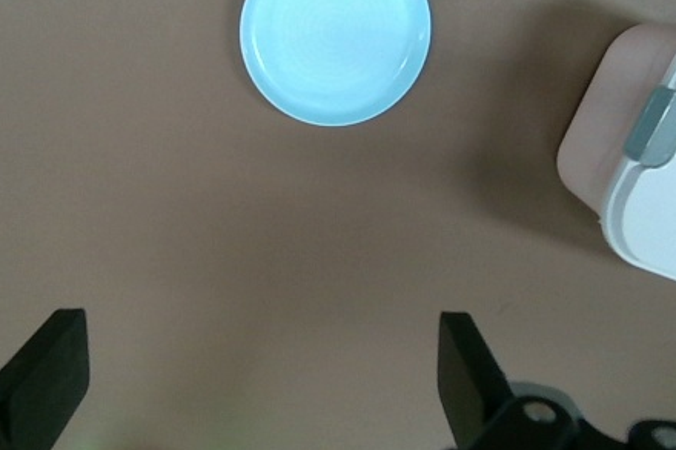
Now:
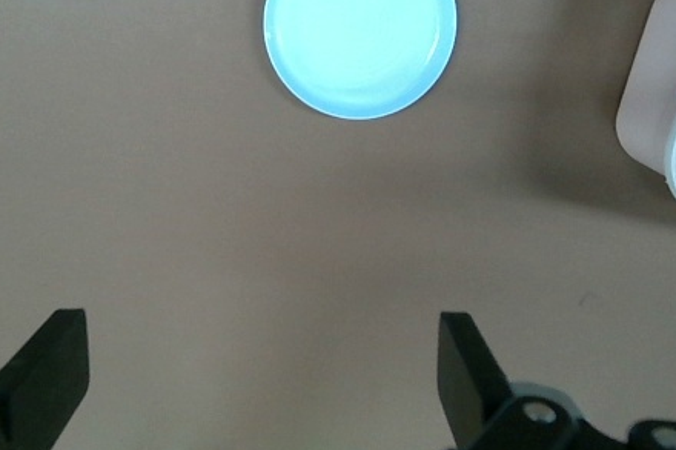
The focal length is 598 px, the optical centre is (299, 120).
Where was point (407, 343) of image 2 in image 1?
[338, 337]
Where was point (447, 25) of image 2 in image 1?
[420, 43]
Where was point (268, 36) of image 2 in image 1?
[243, 33]
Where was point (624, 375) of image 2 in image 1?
[527, 377]
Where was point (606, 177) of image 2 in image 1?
[540, 201]
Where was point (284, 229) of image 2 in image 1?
[234, 222]
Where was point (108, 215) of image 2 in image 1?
[54, 192]
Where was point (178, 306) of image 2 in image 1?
[118, 287]
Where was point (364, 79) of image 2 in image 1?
[332, 86]
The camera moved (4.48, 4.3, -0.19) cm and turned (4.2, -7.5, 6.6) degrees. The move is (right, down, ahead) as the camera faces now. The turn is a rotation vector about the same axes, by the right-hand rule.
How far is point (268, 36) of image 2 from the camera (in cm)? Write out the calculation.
Same point in image 1: (243, 33)
Lens distortion: small
With the camera's turn undone = (243, 33) rotated by (-4.2, 7.5, -6.6) degrees = (314, 80)
Disparity in x = 314 - 268 = 46 px
Pixels from centre = 314 - 299 = 15 px
Depth = (focal length · move right - pixels from centre · move ahead) / disparity = (598 · 4.48 - 15 · (-0.19)) / 46 = (2679.04 - (-2.85)) / 46 = 2681.89 / 46 = 58.3 cm
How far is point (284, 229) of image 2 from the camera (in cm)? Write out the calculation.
Same point in image 1: (234, 222)
Lens distortion: small
With the camera's turn undone = (234, 222) rotated by (-4.2, 7.5, -6.6) degrees = (327, 270)
Disparity in x = 327 - 284 = 43 px
Pixels from centre = 327 - 299 = 28 px
Depth = (focal length · move right - pixels from centre · move ahead) / disparity = (598 · 4.48 - 28 · (-0.19)) / 43 = (2679.04 - (-5.32)) / 43 = 2684.36 / 43 = 62.4 cm
